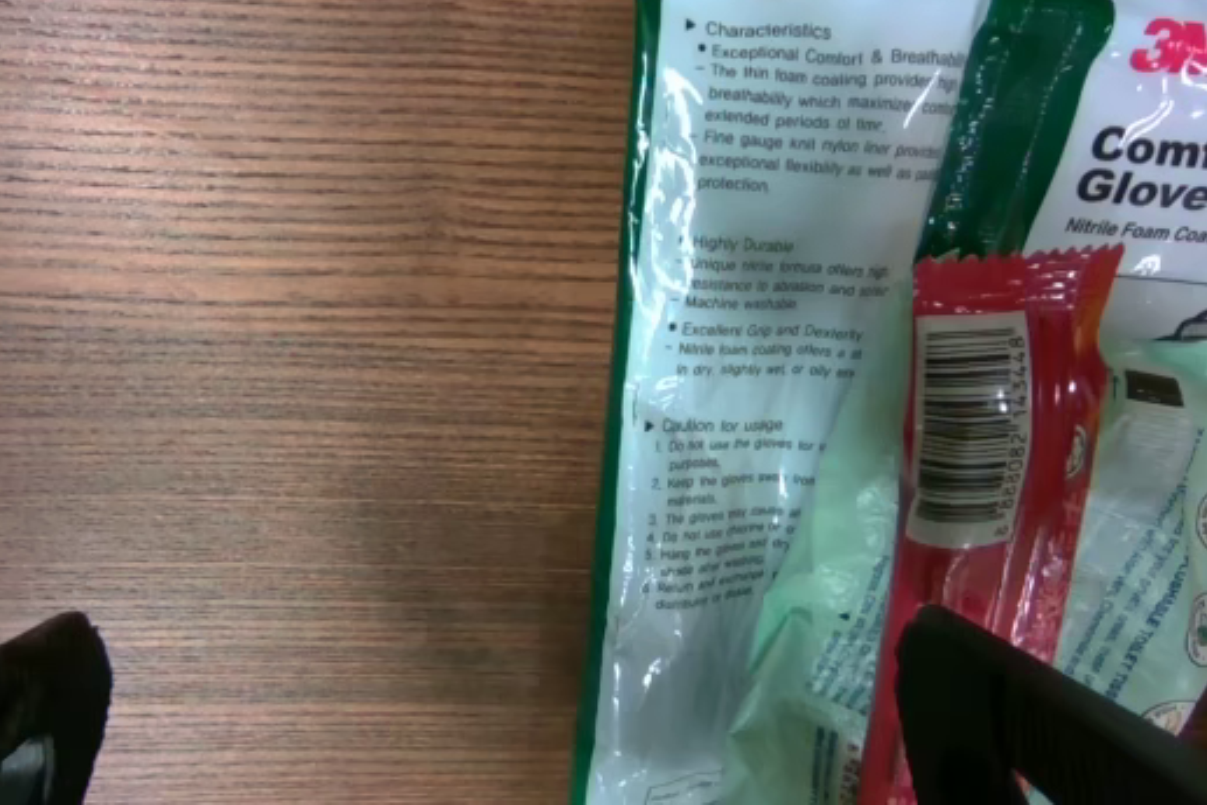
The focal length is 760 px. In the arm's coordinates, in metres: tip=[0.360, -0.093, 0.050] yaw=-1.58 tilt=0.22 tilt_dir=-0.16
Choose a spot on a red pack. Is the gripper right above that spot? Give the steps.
Red pack: at (965, 584)
Spot straight below the gripper: (491, 483)
Offset right in the image ~ 0.066 m
Offset up in the image ~ 0.004 m
Image right, in the arm's axes = (cos(yaw), sin(yaw)) = (cos(-1.58), sin(-1.58)) = (-0.009, -1.000)
Image up, in the arm's axes = (-sin(yaw), cos(yaw)) = (1.000, -0.009)
Move = offset right * image right + offset up * image up = 0.066 * (-0.009, -1.000) + 0.004 * (1.000, -0.009) = (0.003, -0.066) m
Target = tip + move = (0.360, -0.093) + (0.003, -0.066) = (0.363, -0.159) m
Distance to move = sqrt(0.003**2 + (-0.066)**2) = 0.066 m
Lined up (within 0.02 m)? 0.066 >= 0.02, so no
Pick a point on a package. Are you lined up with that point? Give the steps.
Package: at (806, 386)
Spot straight below the gripper: (491, 483)
Offset right in the image ~ 0.057 m
Offset up in the image ~ 0.024 m
Image right, in the arm's axes = (cos(yaw), sin(yaw)) = (cos(-1.58), sin(-1.58)) = (-0.009, -1.000)
Image up, in the arm's axes = (-sin(yaw), cos(yaw)) = (1.000, -0.009)
Move = offset right * image right + offset up * image up = 0.057 * (-0.009, -1.000) + 0.024 * (1.000, -0.009) = (0.023, -0.057) m
Target = tip + move = (0.360, -0.093) + (0.023, -0.057) = (0.383, -0.150) m
Distance to move = sqrt(0.023**2 + (-0.057)**2) = 0.061 m
Lined up (within 0.02 m)? 0.061 >= 0.02, so no
